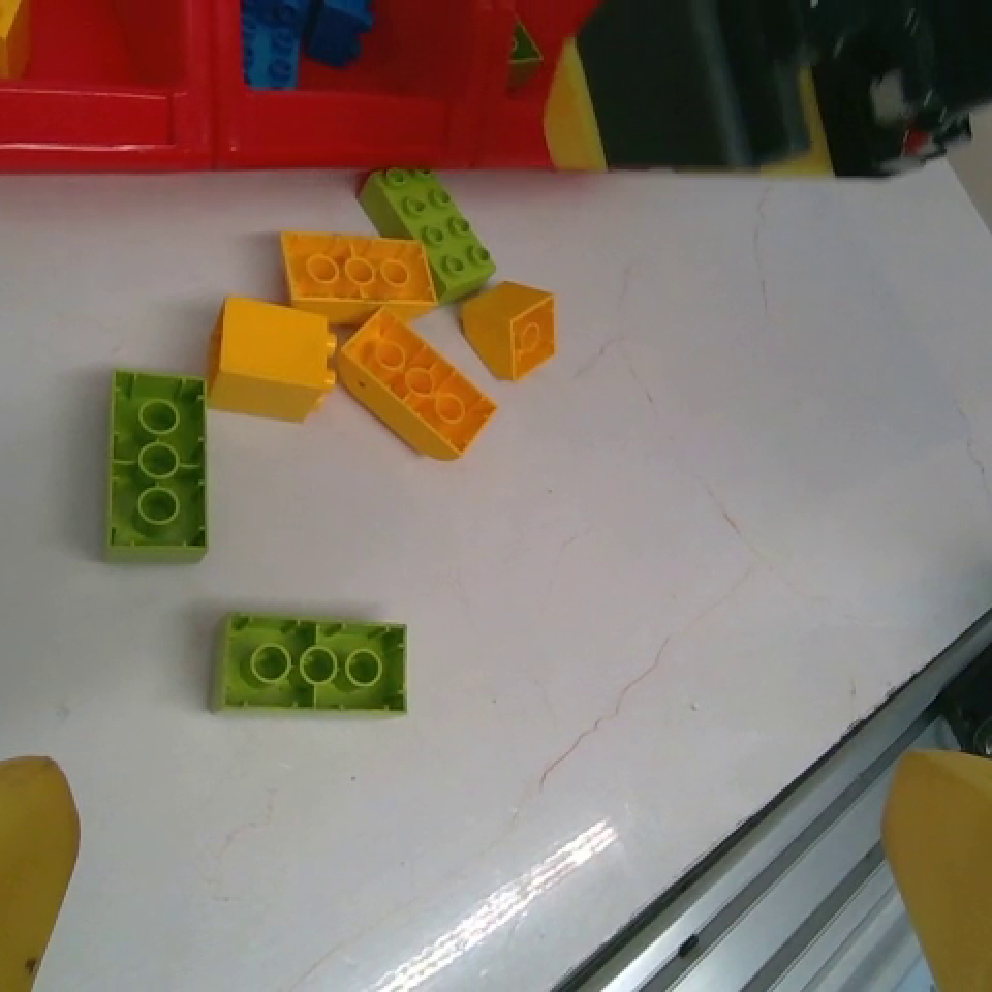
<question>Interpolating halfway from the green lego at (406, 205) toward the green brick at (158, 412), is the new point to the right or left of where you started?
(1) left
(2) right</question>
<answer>1</answer>
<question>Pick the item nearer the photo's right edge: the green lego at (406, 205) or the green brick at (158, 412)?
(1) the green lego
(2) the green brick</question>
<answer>1</answer>
